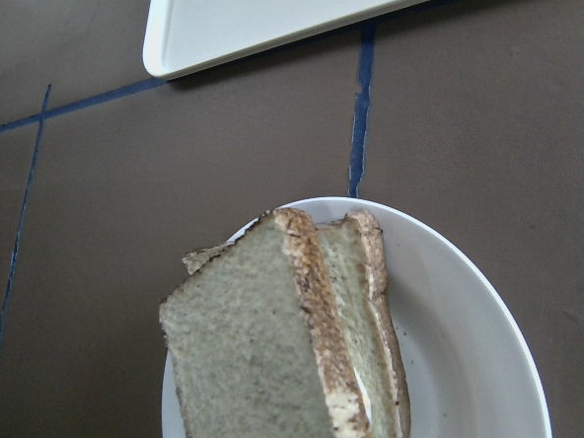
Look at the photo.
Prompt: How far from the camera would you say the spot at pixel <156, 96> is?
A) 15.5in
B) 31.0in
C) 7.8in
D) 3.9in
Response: A) 15.5in

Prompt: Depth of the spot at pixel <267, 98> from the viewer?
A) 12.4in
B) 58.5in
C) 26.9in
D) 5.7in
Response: A) 12.4in

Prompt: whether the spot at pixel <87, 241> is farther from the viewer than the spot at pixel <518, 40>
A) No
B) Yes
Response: B) Yes

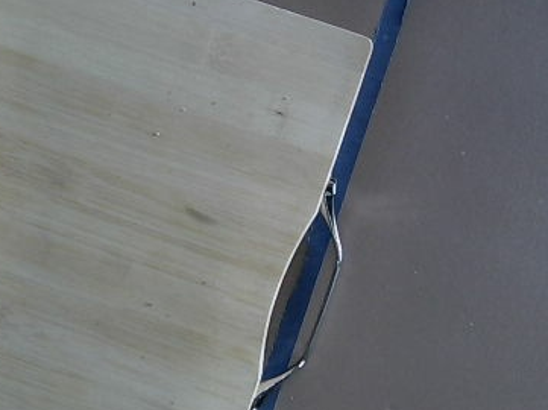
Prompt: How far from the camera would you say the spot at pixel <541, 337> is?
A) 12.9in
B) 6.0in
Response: A) 12.9in

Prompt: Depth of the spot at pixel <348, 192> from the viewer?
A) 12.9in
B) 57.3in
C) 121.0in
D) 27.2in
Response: A) 12.9in

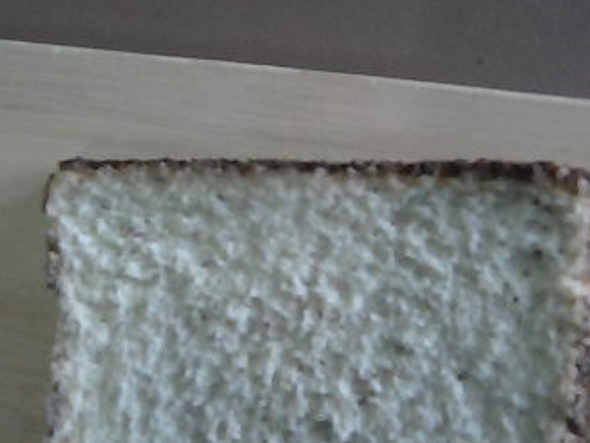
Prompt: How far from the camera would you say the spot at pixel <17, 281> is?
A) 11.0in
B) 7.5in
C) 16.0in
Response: B) 7.5in

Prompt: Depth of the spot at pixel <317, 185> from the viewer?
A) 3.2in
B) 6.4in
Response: B) 6.4in

